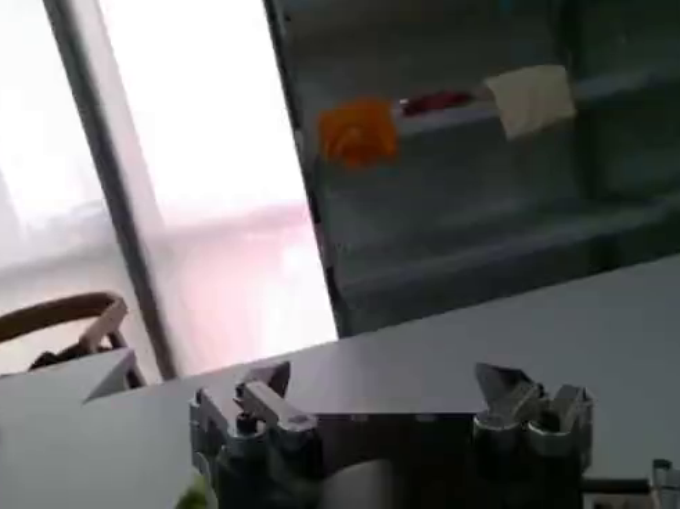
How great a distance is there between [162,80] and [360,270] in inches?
39.75

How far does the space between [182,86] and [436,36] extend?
887 mm

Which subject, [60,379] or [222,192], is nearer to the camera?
[60,379]

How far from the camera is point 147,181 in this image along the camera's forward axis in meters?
1.685

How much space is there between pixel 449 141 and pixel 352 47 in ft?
1.409

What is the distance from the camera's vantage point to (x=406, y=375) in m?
0.481

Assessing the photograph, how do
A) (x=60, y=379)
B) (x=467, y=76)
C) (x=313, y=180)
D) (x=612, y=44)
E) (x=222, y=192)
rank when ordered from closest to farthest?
(x=60, y=379) → (x=313, y=180) → (x=612, y=44) → (x=467, y=76) → (x=222, y=192)

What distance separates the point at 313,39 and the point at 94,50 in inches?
31.13

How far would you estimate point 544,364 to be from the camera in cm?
43.8

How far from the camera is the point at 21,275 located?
1736mm

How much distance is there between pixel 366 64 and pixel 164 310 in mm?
1162

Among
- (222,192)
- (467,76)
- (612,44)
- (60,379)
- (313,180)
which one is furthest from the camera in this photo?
(222,192)

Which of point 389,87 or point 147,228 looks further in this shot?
point 147,228

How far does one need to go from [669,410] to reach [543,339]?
16.2 cm

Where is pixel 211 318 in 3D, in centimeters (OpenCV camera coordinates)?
(-49.6, 24.9, 178.0)

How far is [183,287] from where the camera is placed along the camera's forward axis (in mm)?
1757

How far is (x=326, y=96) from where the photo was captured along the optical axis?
147.3cm

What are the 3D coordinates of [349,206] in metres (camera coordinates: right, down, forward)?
(0.034, -0.156, 1.508)

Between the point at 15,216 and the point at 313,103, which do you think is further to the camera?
the point at 15,216

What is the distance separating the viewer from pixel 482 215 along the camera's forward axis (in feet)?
5.065

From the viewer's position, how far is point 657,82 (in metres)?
1.148

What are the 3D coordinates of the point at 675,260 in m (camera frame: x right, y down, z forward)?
(0.474, 0.009, 0.625)

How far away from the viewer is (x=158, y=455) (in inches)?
17.27
